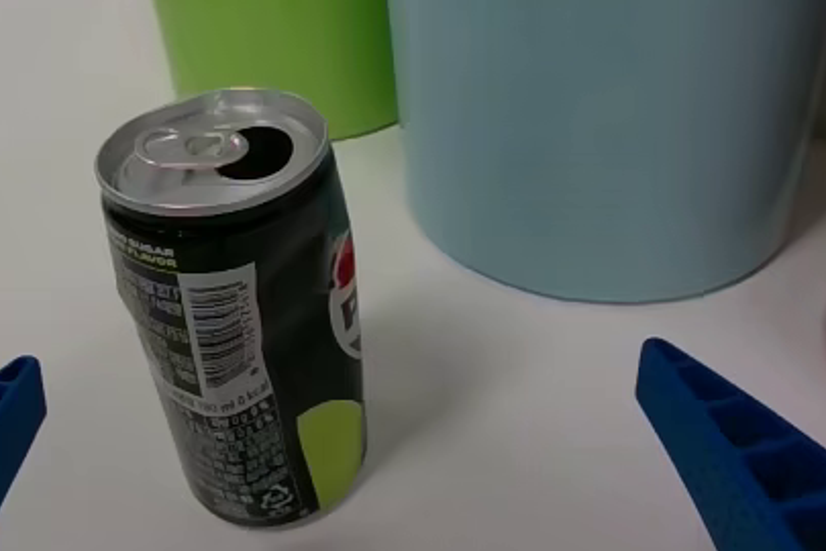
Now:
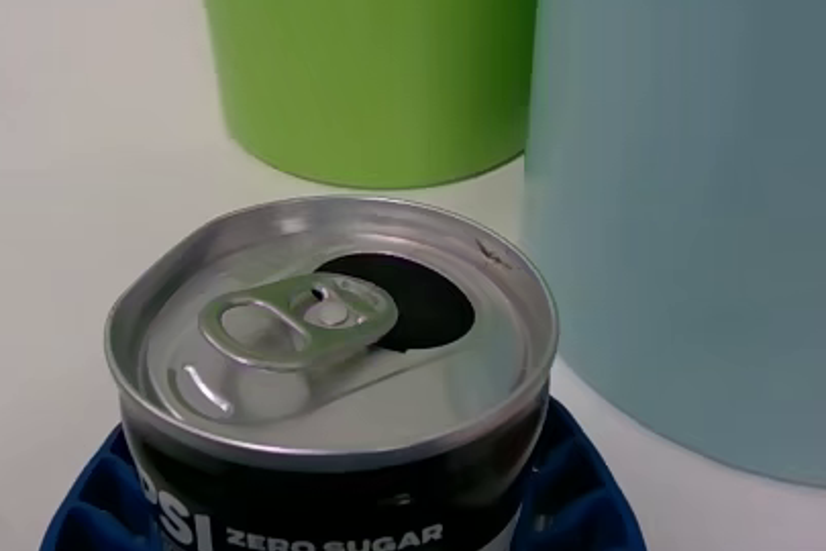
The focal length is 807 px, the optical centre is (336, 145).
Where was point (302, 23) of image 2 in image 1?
[229, 11]
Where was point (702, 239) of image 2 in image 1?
[498, 116]
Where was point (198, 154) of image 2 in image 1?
hidden
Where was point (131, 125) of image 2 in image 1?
[104, 118]
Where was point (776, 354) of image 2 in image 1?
[562, 197]
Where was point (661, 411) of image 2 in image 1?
[502, 265]
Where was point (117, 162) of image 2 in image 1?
[92, 144]
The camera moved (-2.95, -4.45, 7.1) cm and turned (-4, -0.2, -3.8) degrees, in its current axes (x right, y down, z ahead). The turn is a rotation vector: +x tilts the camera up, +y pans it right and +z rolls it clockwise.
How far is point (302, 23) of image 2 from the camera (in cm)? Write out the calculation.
Same point in image 1: (229, 11)
Lens distortion: small
With the camera's turn undone = (229, 11) rotated by (4, 0.2, 3.8) degrees = (241, -54)
Disparity in y = -54 - 23 = -77 px
Pixels from centre = -54 - 145 = -199 px
Depth = (focal length * move down - pixels from centre * move ahead) / disparity = (807 * (-4.45) - (-199) * 7.1) / (-77) = (-3591.15 - (-1412.9)) / (-77) = -2178.25 / (-77) = 28.3 cm
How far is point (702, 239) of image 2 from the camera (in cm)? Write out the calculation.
Same point in image 1: (498, 116)
Lens distortion: small
With the camera's turn undone = (498, 116) rotated by (4, 0.2, 3.8) degrees = (505, 70)
Disparity in x = 505 - 702 = -197 px
Pixels from centre = 505 - 336 = 169 px
Depth = (focal length * move right - pixels from centre * move ahead) / disparity = (807 * (-2.95) - 169 * 7.1) / (-197) = (-2380.65 - 1199.9) / (-197) = -3580.55 / (-197) = 18.2 cm
